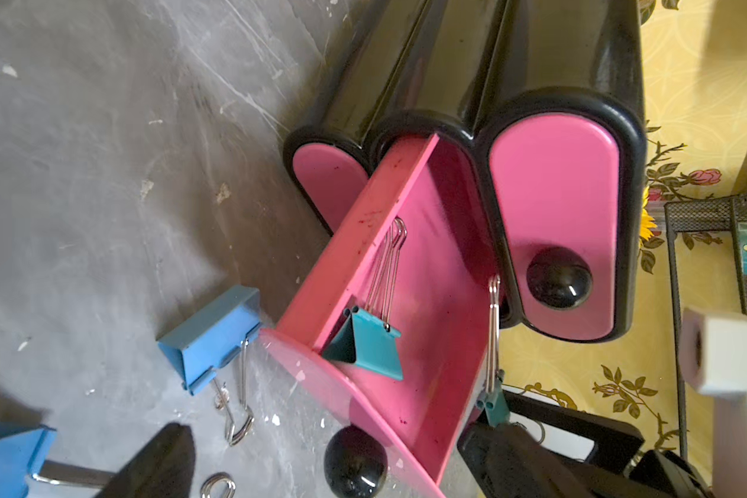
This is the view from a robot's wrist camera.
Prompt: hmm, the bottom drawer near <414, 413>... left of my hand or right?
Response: Right

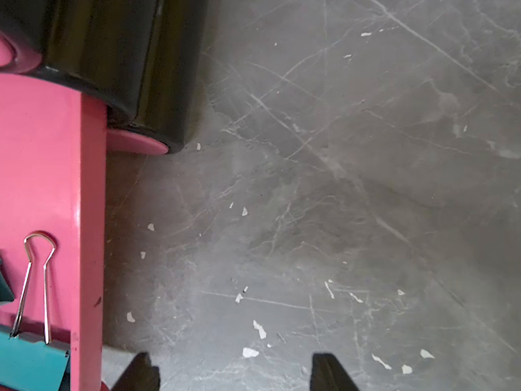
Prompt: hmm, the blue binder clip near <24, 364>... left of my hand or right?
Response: Left

